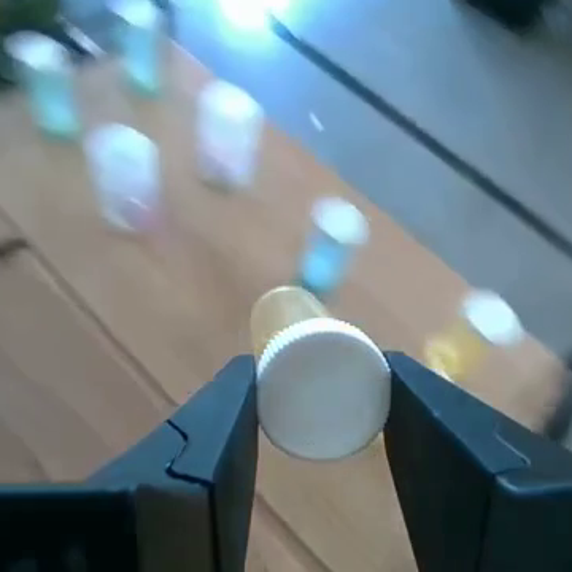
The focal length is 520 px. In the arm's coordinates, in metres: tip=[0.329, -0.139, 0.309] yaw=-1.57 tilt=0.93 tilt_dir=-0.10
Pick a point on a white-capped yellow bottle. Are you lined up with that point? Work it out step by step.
White-capped yellow bottle: at (315, 378)
Going straight down, the gripper lands at: (324, 373)
Gap right in the image ~ -0.005 m
Gap up in the image ~ -0.006 m
Image right, in the arm's axes = (cos(yaw), sin(yaw)) = (cos(-1.57), sin(-1.57)) = (0.001, -1.000)
Image up, in the arm's axes = (-sin(yaw), cos(yaw)) = (1.000, 0.001)
Move = gap right * image right + gap up * image up = -0.005 * (0.001, -1.000) + (-0.006) * (1.000, 0.001) = (-0.006, 0.005) m
Target = tip + move = (0.329, -0.139) + (-0.006, 0.005) = (0.323, -0.134) m
Distance to move = sqrt((-0.006)**2 + 0.005**2) = 0.008 m
Lined up (within 0.02 m)? 0.008 < 0.02, so yes
